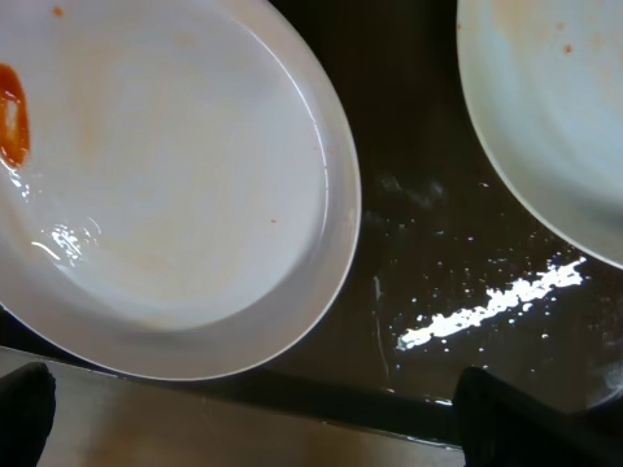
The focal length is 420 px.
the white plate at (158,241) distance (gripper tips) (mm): 120
